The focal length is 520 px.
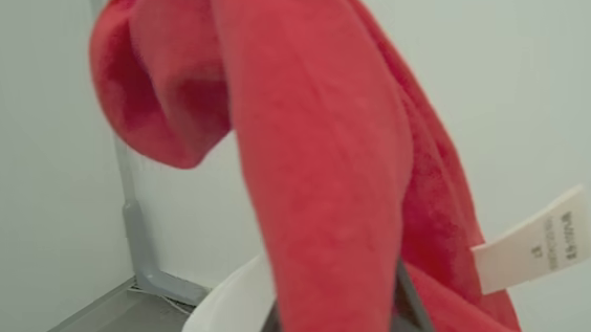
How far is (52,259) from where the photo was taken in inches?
33.19

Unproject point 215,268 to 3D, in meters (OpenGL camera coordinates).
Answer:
(-0.139, -0.181, -0.904)

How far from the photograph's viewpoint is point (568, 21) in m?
0.539

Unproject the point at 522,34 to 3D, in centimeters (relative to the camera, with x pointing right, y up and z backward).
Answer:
(25.3, 14.6, -57.3)

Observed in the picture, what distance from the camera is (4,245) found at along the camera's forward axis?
2.567 ft

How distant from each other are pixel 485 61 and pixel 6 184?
26.83 inches

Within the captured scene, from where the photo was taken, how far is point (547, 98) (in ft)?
1.888

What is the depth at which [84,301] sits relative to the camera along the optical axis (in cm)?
90.1

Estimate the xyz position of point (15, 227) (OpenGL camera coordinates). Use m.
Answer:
(-0.418, -0.094, -0.792)

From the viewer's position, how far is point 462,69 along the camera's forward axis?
2.065ft

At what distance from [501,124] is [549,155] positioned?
67 mm

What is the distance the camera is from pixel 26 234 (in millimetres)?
805

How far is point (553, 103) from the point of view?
0.572m

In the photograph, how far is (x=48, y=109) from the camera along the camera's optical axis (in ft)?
2.660
